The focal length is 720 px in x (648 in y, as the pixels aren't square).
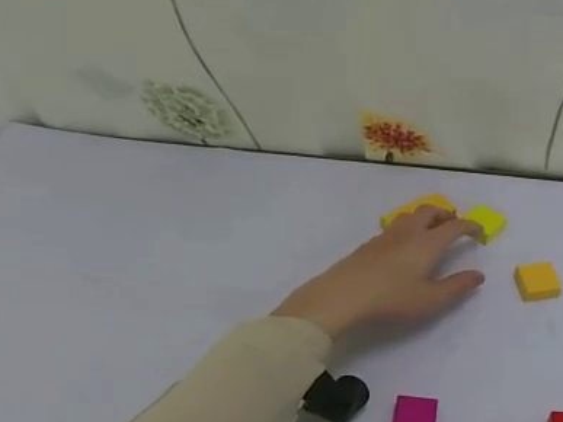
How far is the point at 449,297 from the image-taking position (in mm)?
522

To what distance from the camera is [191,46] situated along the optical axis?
0.597 meters

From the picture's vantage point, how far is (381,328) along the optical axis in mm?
517

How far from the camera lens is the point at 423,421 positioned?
47.4 centimetres

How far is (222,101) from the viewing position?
64.6 cm

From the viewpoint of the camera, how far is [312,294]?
1.575ft

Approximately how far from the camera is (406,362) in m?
0.508

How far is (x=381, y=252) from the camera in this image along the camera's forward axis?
50.7 centimetres
